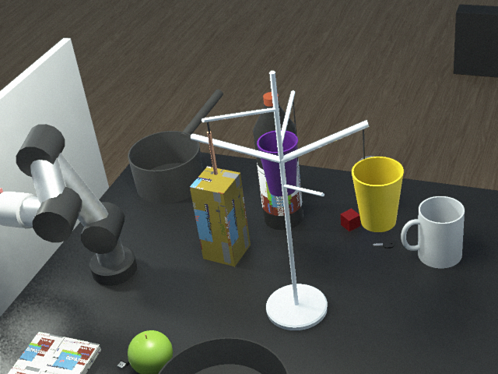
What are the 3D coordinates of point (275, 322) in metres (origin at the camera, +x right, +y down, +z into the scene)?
(0.049, 0.256, 1.551)

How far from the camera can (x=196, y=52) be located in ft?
14.463

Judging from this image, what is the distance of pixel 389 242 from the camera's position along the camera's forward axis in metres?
1.711

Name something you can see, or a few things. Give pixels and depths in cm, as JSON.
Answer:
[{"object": "mug", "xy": [436, 236], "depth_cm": 159.1}, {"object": "cup", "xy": [273, 167], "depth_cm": 150.9}]

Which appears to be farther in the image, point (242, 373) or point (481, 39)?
point (481, 39)

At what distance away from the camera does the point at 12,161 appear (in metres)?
1.884

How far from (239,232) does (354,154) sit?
6.045 feet

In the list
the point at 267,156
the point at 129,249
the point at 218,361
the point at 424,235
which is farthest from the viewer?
the point at 129,249

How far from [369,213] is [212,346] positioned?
37.6cm

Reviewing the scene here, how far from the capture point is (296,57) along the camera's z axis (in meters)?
4.238

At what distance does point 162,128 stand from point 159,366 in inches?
96.08

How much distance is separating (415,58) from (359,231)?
2521 mm

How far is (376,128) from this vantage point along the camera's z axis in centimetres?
361.1

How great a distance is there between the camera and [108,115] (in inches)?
155.91

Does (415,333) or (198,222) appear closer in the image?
(415,333)

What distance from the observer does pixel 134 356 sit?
1453 millimetres

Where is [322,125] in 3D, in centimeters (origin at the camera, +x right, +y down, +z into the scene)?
(33.0, -27.8, 368.0)

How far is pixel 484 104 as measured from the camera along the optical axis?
3669mm
